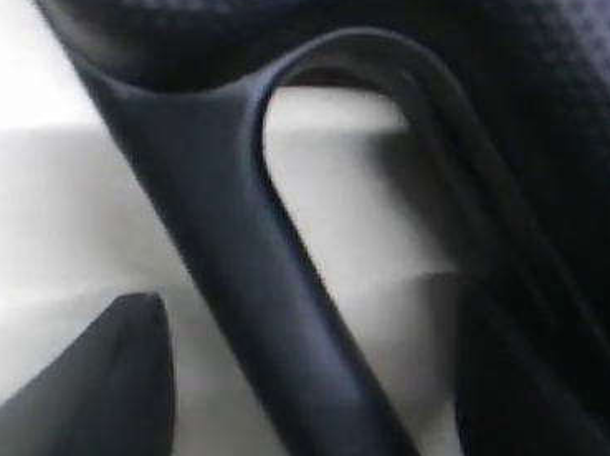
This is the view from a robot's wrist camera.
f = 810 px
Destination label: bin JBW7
(1) Quick check: how far is the spot at (412, 374) from the handle bar at pixel (281, 306)?
Solution: Straight line: 1.7 inches.
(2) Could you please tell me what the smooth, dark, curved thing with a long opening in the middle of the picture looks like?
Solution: It looks like a dark plastic handle, though I can't tell what it belongs to.
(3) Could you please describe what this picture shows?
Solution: It is a blurry close-up of a dark, smooth object with a curved opening and a dotted texture near the top, against a pale surface, with dark gripper-like shapes at the lower edges.
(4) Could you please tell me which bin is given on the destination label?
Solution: The destination label gives bin JBW7.
(5) How far off is the spot at (435, 50) from whoever took this picture?
Solution: The camera is 3.5 inches from the spot at (435, 50).
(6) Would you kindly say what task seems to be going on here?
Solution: Possibly reaching to grip something
(7) Is the spot at (389, 281) at a shallower depth than the handle bar at pixel (281, 306)? (yes/no)
Solution: No
